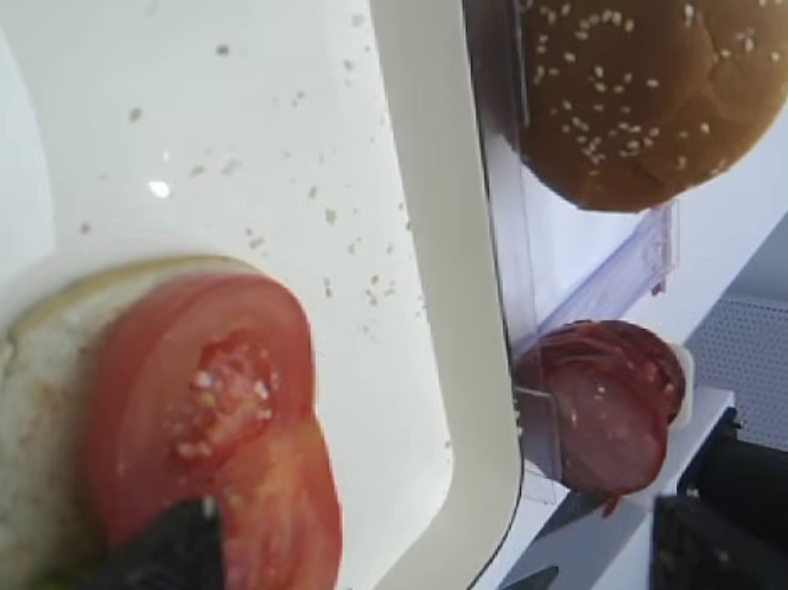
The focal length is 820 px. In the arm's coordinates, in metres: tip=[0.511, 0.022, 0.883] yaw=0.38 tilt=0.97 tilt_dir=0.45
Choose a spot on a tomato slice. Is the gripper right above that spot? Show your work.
Tomato slice: at (210, 455)
Spot straight below the gripper: (153, 455)
Gap right in the image ≈ 0.013 m
Gap up in the image ≈ -0.004 m
Image right, in the arm's axes = (cos(yaw), sin(yaw)) = (cos(0.38), sin(0.38)) = (0.929, 0.371)
Image up, in the arm's axes = (-sin(yaw), cos(yaw)) = (-0.371, 0.929)
Move = gap right × image right + gap up × image up = 0.013 × (0.929, 0.371) + (-0.004) × (-0.371, 0.929) = (0.014, 0.001) m
New position = tip + move = (0.511, 0.022) + (0.014, 0.001) = (0.525, 0.023) m
Length of the move = √(0.014² + 0.001²) = 0.014 m
Lined up (within 0.02 m)? 0.014 < 0.02, so yes
